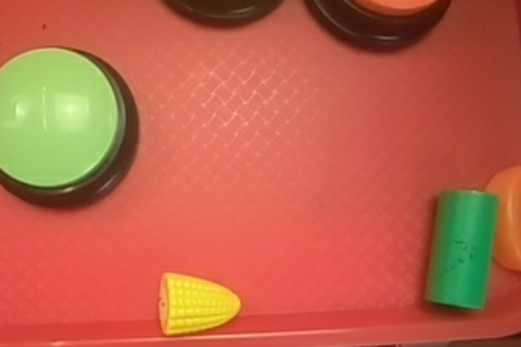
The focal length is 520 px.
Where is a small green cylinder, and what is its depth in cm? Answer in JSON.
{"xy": [468, 212], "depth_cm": 27.3}
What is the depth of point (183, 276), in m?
0.295
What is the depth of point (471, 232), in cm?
27.2
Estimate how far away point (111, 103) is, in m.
0.274
